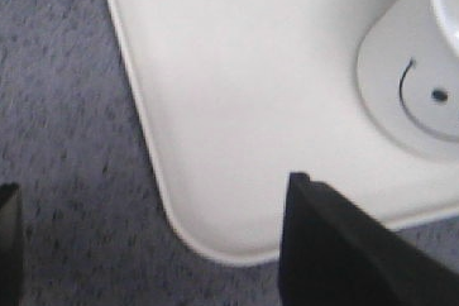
In the photo, the mug seen at (458, 66) is found to the right of the gripper.
The forward distance from the fingertips along the tool axis to the mug seen at (458, 66) is 124 mm.
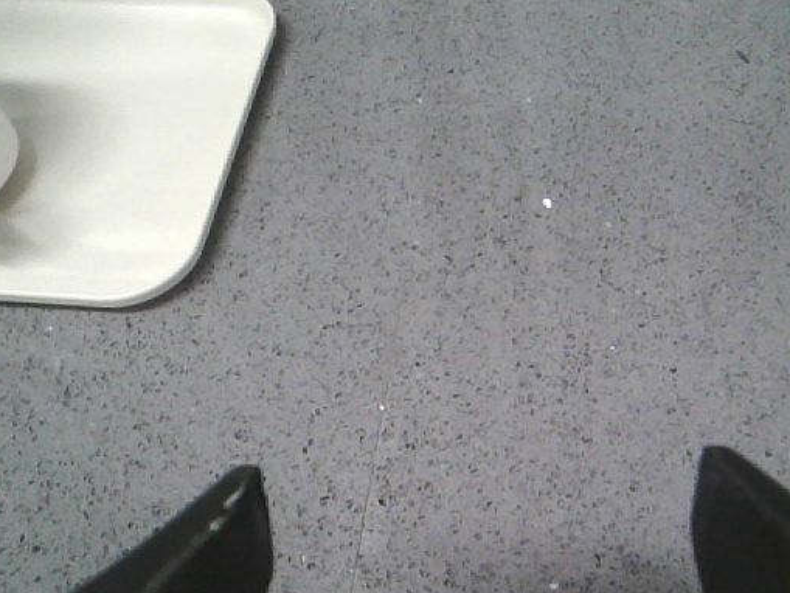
In the photo, the plate seen at (123, 83) is found to the left of the gripper.
The forward distance from the fingertips along the tool axis to the plate seen at (123, 83) is 347 mm.
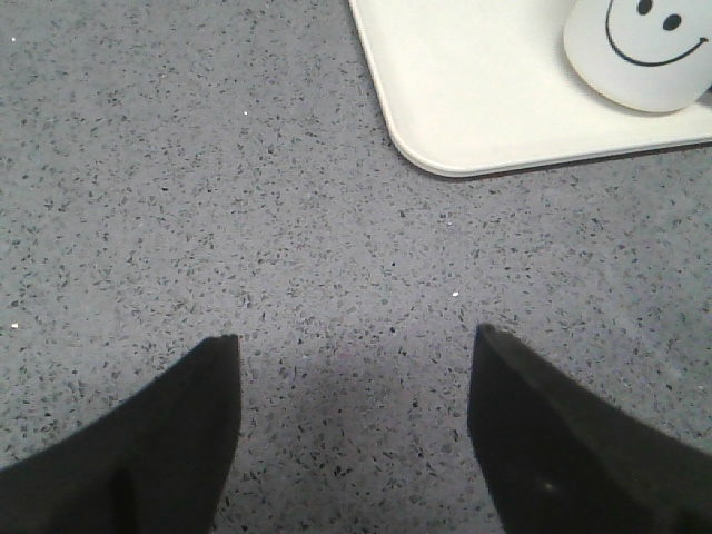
In the photo, the mug seen at (641, 52) is found to the right of the gripper.
The forward distance from the fingertips along the tool axis to the mug seen at (641, 52) is 183 mm.
